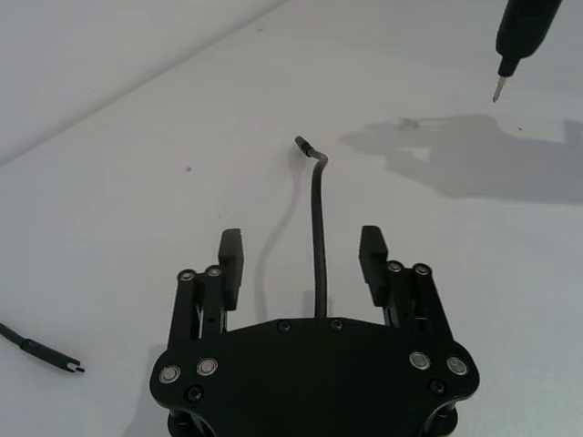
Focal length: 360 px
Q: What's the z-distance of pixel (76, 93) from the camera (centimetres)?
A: The camera is 40.8 centimetres from pixel (76, 93).
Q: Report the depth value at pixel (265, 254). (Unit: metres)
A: 0.298 metres, roughly.
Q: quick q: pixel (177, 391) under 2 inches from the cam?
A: No
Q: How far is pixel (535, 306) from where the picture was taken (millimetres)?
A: Pixel (535, 306) sits about 252 millimetres away.
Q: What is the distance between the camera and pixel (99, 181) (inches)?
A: Looks like 14.5 inches.
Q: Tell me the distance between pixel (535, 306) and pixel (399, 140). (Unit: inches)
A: Just about 7.7 inches.
